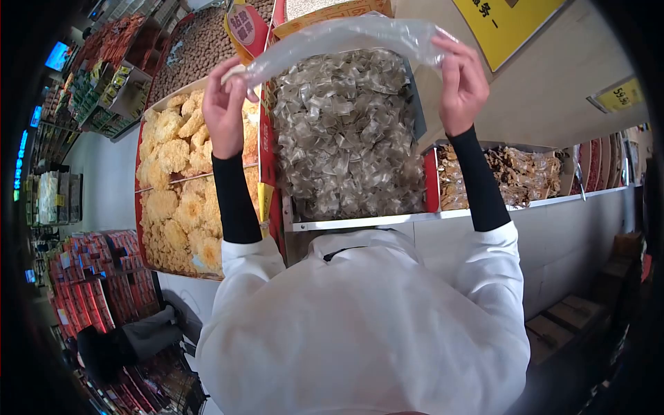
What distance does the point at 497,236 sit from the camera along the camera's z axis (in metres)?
0.29

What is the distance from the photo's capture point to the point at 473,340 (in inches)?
7.00

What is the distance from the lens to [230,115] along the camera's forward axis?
0.724 feet

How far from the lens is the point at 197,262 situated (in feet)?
2.53

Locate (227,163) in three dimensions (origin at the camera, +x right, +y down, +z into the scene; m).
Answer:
(-0.164, -0.065, 0.287)

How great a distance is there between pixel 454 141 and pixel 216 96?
1.081ft

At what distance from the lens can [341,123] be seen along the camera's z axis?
55.8 cm

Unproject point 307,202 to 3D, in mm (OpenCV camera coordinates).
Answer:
(-96, -16, 688)

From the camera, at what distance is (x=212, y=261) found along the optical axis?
649mm

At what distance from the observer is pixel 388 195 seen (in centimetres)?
67.8

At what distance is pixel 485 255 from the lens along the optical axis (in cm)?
28.8

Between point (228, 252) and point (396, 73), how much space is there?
2.138ft

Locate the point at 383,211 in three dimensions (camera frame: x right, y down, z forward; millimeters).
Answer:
(152, 15, 697)

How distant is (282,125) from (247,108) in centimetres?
23.9

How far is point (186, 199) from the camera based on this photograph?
0.67 m

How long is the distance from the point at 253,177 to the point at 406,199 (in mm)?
506
